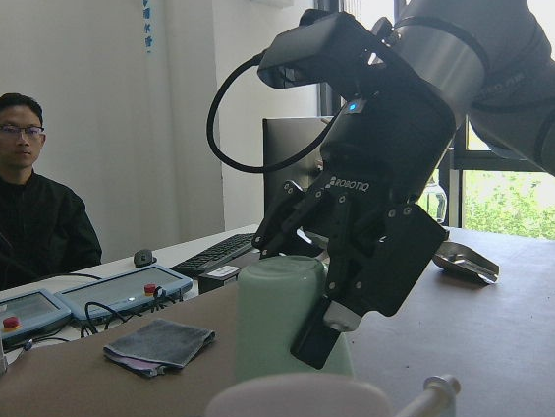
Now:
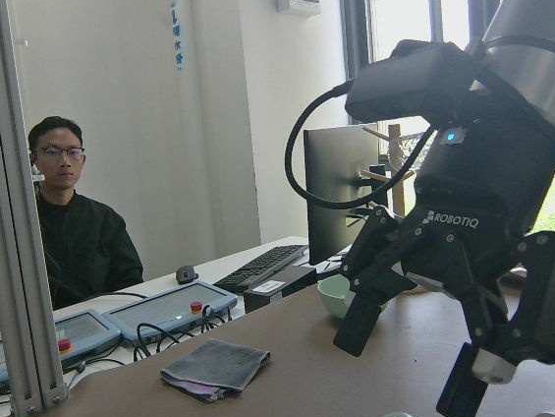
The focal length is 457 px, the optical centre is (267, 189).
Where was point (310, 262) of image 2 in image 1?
hidden
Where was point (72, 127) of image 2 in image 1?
[32, 105]
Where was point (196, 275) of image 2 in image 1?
[155, 259]
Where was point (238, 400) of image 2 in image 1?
[177, 376]
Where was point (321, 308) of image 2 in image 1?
hidden
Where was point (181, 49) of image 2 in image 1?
[151, 32]
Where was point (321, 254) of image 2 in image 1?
hidden
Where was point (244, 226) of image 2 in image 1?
[208, 214]
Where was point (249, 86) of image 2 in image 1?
[218, 73]
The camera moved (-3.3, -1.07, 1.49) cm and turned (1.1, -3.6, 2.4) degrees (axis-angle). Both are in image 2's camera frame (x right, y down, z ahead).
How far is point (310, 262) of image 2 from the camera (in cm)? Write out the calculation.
Same point in image 1: hidden, so can't triangulate
Depth ≈ 106.3 cm
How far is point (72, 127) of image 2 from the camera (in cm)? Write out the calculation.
Same point in image 1: (32, 105)
Lens distortion: small
Corrected for the turn = (32, 105) rotated by (-1.1, 3.6, -2.4) degrees = (65, 125)
Shift in x = 65 - 72 = -7 px, too small to triangulate
Depth ≈ 169.4 cm
